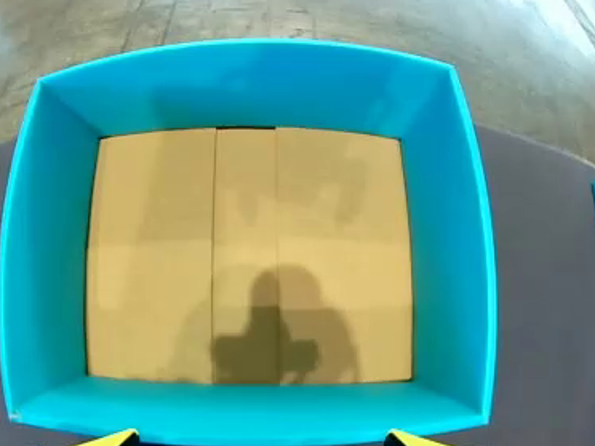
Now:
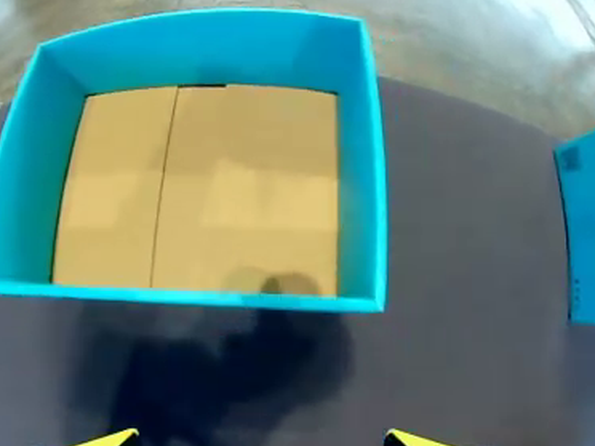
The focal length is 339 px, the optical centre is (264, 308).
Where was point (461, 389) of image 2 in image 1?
[514, 438]
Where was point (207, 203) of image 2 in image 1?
[267, 278]
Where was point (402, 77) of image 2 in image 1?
hidden
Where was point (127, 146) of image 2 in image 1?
[159, 204]
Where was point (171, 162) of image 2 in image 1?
[219, 225]
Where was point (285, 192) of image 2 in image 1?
[354, 261]
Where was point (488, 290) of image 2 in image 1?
[540, 341]
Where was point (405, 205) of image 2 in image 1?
hidden
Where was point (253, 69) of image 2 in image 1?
[309, 109]
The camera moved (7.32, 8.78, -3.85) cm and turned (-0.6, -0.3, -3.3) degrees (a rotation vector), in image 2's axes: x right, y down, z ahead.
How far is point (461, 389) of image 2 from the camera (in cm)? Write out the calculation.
In image 1: (514, 438)
Lens distortion: too large to triangulate
Estimated depth ≈ 38.3 cm
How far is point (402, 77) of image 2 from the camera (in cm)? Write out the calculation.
In image 1: hidden, so can't triangulate
Estimated depth ≈ 37.9 cm
